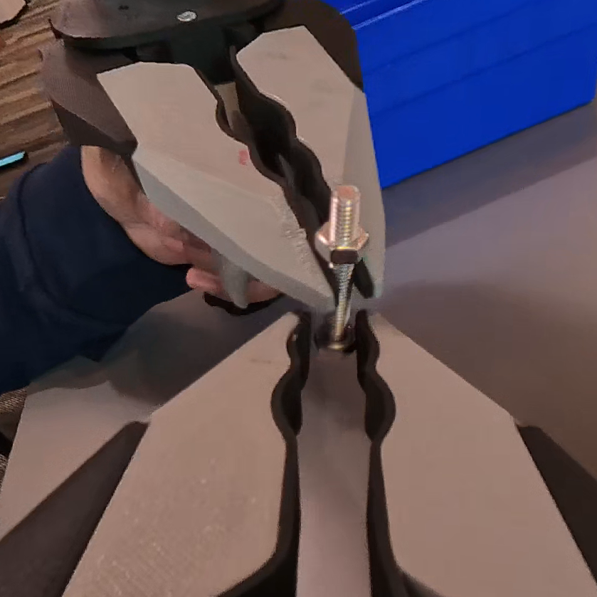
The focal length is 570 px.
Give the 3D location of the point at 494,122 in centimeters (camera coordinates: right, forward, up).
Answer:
(12.4, 36.8, 10.7)

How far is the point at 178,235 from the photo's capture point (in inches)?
8.90

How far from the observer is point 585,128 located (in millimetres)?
364

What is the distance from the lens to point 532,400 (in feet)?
0.757

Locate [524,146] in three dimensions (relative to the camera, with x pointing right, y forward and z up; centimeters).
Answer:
(14.5, 37.1, 9.3)

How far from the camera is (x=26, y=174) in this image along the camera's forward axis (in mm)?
314

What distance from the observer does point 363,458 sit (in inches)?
9.30

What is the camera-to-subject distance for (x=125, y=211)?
0.259 m

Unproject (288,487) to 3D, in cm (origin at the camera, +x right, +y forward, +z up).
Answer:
(-0.1, 8.2, -2.8)

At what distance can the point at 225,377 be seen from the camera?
10.7 centimetres

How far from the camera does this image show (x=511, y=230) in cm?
31.6

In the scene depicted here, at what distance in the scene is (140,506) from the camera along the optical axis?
78 mm
